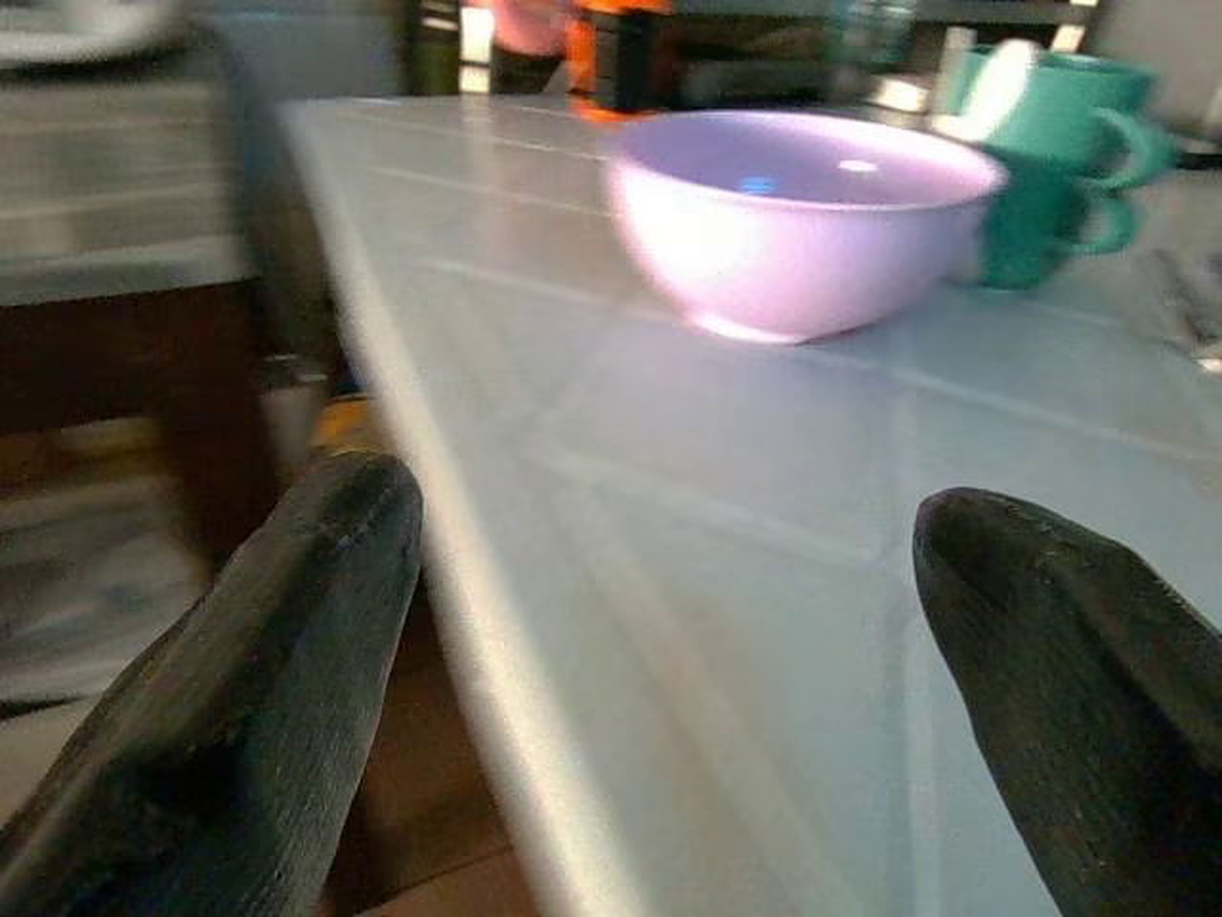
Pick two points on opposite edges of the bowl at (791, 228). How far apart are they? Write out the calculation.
Actual size ≈ 13.0 cm
Opposite edges: (615, 219), (973, 238)
Size in the image = √((973 - 615)² + (238 - 219)²) = 359 px
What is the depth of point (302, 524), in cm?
7.6
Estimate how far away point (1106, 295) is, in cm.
36.7
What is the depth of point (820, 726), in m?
0.153
